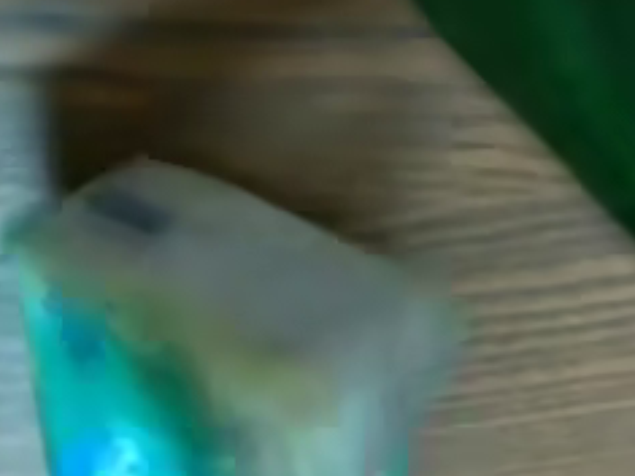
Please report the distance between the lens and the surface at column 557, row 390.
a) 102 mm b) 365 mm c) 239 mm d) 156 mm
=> d) 156 mm
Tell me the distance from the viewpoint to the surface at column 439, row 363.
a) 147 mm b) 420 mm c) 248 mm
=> a) 147 mm
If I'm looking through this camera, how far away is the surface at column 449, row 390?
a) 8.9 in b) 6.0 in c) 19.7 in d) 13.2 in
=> b) 6.0 in
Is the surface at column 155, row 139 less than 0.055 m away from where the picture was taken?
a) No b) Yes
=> a) No
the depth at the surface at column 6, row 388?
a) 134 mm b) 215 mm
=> a) 134 mm
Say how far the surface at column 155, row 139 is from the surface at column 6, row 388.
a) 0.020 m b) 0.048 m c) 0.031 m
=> b) 0.048 m
